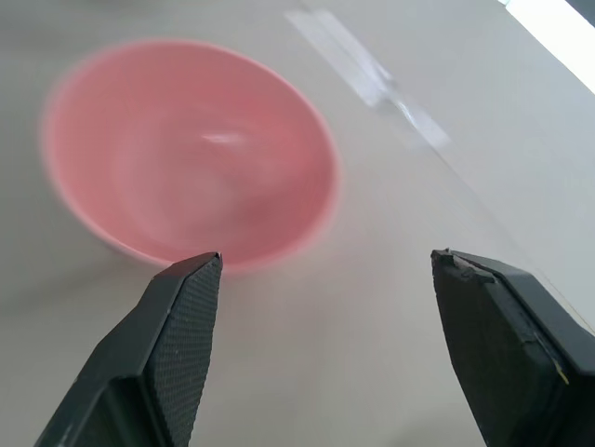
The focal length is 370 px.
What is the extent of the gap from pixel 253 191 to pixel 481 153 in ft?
0.882

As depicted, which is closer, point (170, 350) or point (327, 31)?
point (170, 350)

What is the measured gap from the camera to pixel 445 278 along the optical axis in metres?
0.092

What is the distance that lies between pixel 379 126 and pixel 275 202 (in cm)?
16.0

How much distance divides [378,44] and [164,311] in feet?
1.380

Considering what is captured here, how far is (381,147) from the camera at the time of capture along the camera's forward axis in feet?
1.075

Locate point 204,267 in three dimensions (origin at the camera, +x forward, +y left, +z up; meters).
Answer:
(0.088, 0.021, -0.011)

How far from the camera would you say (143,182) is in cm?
21.5

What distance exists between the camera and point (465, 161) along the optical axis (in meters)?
0.364

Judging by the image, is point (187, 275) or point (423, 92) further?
point (423, 92)

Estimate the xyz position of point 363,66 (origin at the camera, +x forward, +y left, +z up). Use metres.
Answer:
(0.376, -0.074, 0.161)

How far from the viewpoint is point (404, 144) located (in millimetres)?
342

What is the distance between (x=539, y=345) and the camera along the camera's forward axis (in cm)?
6.0

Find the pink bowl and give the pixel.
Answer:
(186, 154)

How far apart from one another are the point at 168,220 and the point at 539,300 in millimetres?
189

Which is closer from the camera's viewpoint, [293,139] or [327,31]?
[293,139]

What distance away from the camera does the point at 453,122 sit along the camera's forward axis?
1.275ft

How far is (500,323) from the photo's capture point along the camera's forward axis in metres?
0.067
